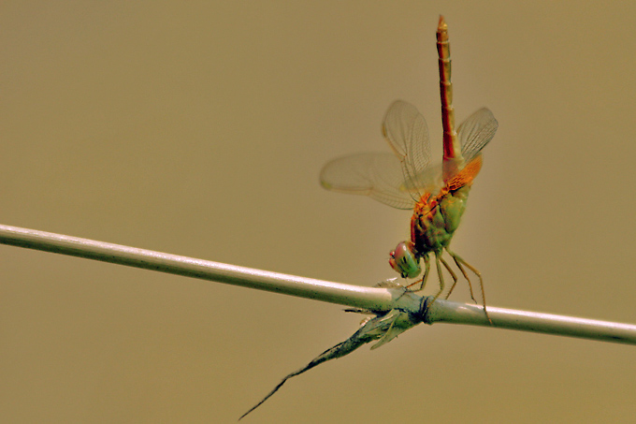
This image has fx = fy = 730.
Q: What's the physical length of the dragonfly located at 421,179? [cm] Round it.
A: 4 cm
